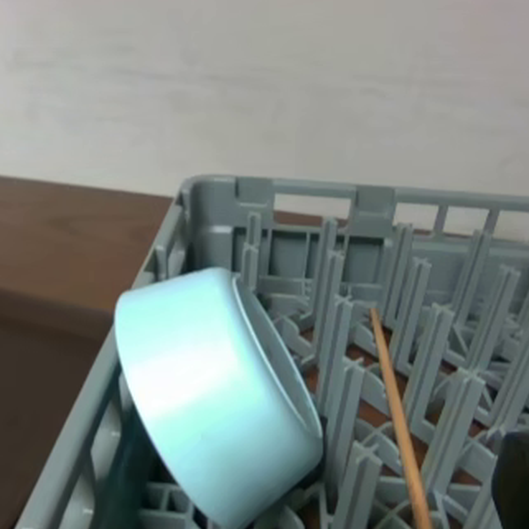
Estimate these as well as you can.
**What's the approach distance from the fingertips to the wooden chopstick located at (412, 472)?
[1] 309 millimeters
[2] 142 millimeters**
2

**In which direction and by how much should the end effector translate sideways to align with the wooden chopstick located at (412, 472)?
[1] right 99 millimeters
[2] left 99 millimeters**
1

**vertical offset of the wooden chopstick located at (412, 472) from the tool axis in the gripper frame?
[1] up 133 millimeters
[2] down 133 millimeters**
2

